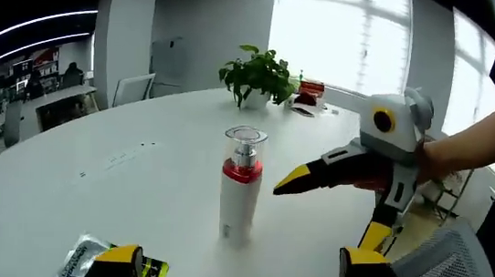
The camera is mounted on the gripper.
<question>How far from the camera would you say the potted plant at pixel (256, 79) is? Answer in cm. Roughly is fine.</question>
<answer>Approximately 83 centimeters.</answer>
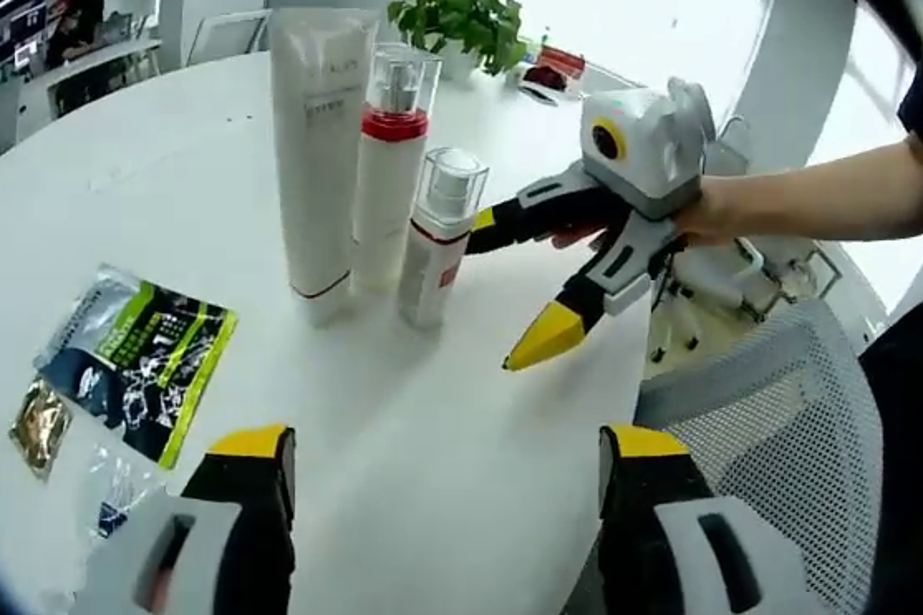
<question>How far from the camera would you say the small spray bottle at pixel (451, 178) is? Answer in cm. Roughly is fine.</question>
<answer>Approximately 17 centimeters.</answer>
